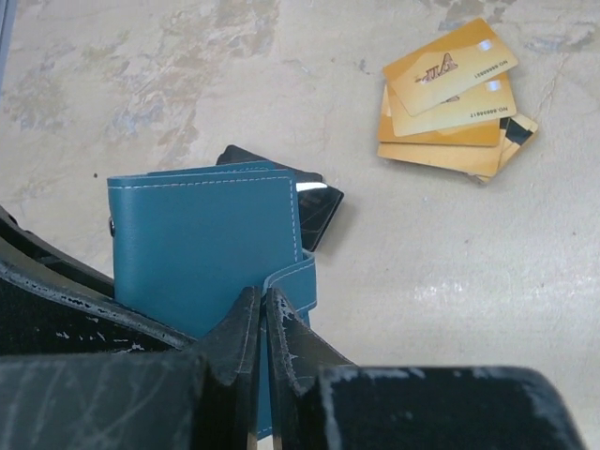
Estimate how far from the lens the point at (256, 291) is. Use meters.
~0.137 meters
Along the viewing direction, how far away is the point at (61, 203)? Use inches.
~17.2 inches
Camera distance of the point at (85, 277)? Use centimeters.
~12.2 centimeters
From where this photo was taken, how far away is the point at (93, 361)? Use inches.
~1.3 inches
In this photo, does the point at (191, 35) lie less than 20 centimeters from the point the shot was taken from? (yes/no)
no
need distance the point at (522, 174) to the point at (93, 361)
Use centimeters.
~33.7 centimeters
